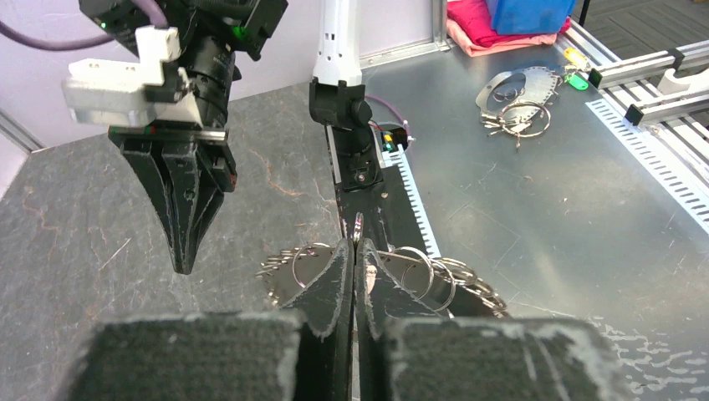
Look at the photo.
Q: Along the viewing direction, how far away is the spot at pixel x=139, y=245 in centimeters?
A: 61.3 cm
Q: Along the viewing direction, how far away is the spot at pixel x=655, y=381 in centimeters?
A: 37.5 cm
Q: Along the viewing direction, how far away is the spot at pixel x=431, y=216 in centimeters?
A: 54.8 cm
Q: Along the viewing direction, how far away is the spot at pixel x=334, y=182 in centimeters?
A: 62.6 cm
Q: Along the viewing direction, how far away is the spot at pixel x=450, y=159 in centimeters?
A: 61.3 cm
Q: Along the viewing direction, how far away is the spot at pixel x=560, y=274 in centimeters?
A: 46.0 cm
Q: What's the distance to the spot at pixel x=634, y=139 from the camera position in centimeters?
A: 57.4 cm
